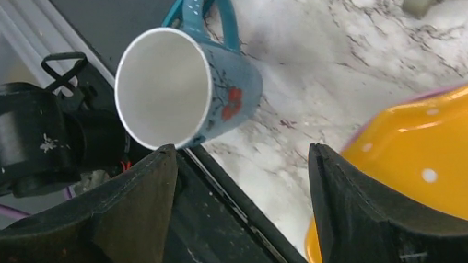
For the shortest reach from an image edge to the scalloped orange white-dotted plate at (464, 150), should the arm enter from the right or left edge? right
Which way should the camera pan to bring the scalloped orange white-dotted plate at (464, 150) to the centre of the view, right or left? right
